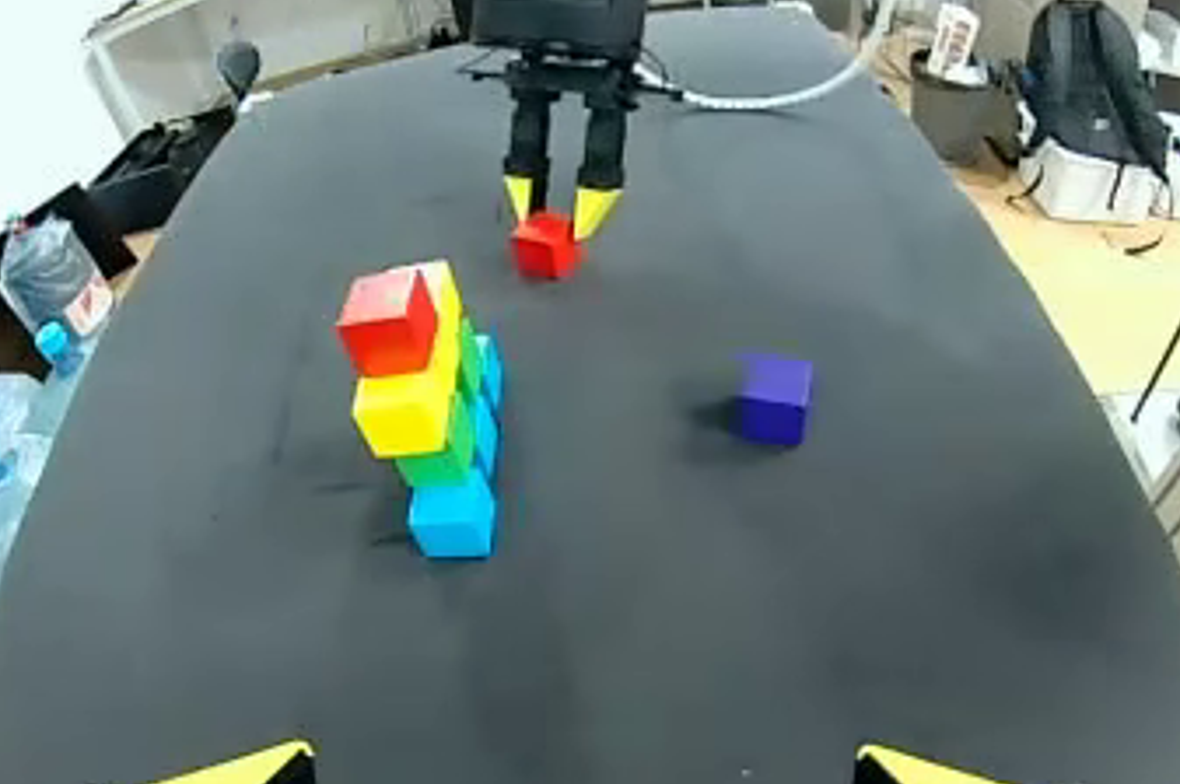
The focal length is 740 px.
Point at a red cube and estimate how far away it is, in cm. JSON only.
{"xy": [386, 323], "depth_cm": 26.7}
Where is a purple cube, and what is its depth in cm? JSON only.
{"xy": [775, 386], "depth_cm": 33.4}
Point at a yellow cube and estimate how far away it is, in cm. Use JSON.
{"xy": [400, 411], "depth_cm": 28.2}
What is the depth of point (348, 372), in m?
0.429
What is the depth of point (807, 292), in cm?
41.4
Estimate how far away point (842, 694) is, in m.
0.277
